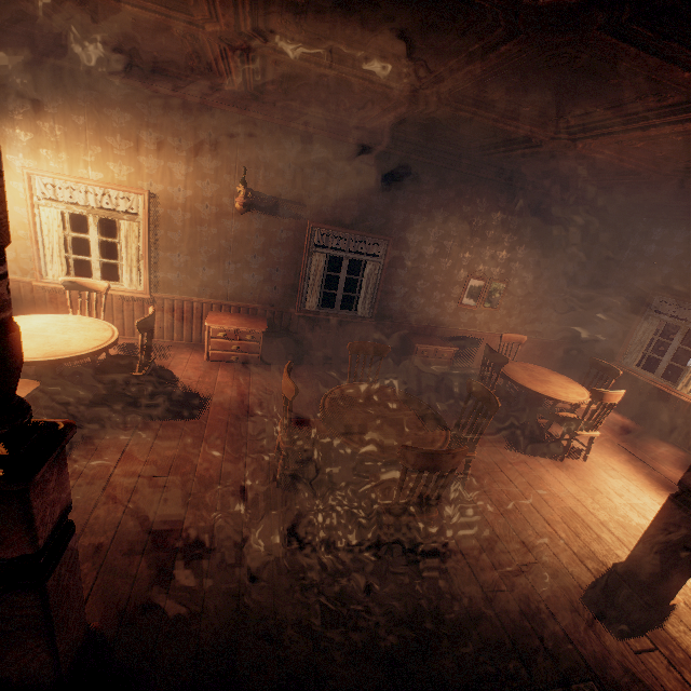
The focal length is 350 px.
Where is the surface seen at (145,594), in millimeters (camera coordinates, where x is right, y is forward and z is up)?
(-1407, 2428, -1749)

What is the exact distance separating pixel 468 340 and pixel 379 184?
377cm

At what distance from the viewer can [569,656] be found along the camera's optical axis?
8.45 feet

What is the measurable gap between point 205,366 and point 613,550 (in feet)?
18.8

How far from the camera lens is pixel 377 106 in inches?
163

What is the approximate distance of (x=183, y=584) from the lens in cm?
253

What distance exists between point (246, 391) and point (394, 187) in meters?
4.24

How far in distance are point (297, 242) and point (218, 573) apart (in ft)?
16.0

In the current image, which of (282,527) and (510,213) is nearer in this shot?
(282,527)

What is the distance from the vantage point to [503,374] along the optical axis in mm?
5641

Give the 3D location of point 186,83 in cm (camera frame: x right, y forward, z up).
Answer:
(-220, 477, 361)

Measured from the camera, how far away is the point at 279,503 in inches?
132

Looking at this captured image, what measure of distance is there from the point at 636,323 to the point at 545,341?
167 centimetres

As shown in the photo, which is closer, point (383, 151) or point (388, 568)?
point (388, 568)

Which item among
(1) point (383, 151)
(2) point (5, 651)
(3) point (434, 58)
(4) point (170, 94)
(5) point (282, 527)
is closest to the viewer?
(2) point (5, 651)

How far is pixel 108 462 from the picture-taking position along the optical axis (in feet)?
11.2

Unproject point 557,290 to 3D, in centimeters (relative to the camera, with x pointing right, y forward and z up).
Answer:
(469, 764, 121)

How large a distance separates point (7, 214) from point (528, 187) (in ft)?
24.4

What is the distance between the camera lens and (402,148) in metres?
5.74

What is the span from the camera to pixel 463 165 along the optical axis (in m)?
6.07

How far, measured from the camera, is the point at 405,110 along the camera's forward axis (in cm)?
408

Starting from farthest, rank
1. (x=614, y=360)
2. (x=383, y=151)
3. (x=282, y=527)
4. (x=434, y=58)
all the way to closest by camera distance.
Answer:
(x=614, y=360)
(x=383, y=151)
(x=282, y=527)
(x=434, y=58)

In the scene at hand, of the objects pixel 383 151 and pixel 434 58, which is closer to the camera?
pixel 434 58
